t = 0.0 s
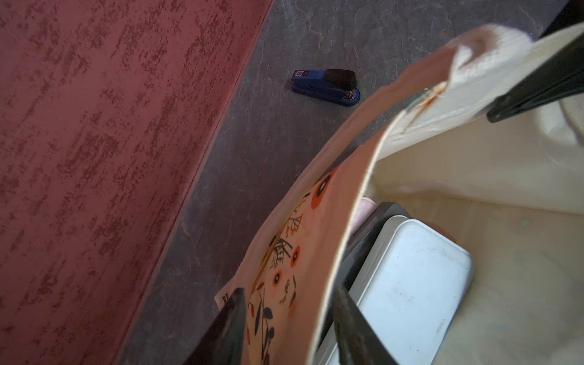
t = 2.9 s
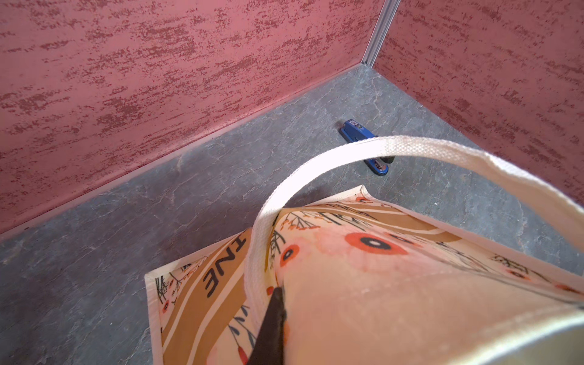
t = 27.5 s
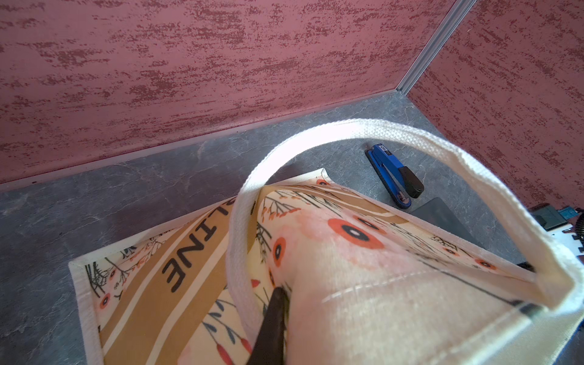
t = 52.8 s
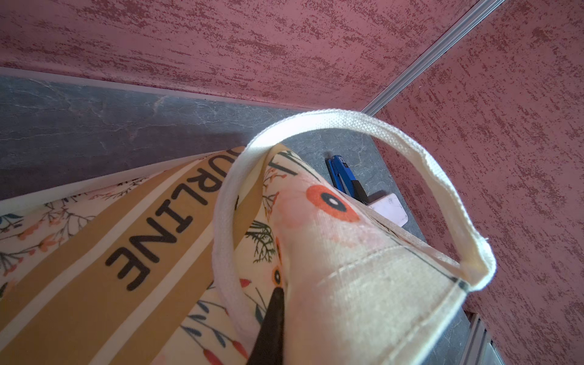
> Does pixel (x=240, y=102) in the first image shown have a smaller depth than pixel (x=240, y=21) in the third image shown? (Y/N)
N
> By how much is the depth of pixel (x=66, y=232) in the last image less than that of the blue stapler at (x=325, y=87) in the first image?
25.1 cm
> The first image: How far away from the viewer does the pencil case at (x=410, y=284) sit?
19.0 cm
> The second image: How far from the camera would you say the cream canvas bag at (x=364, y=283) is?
7.2 cm
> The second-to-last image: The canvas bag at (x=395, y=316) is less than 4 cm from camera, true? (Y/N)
N
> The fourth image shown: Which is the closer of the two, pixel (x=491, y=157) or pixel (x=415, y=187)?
pixel (x=491, y=157)
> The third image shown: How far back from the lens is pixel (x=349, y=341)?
6.0 cm
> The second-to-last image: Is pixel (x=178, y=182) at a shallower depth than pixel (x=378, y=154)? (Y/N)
Y
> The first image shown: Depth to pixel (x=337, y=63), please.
47.8 cm
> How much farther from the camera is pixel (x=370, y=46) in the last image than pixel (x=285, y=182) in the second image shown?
38.2 cm
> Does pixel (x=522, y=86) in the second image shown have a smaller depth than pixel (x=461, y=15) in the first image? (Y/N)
N
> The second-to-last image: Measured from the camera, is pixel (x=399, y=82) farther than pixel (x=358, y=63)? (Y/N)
Y
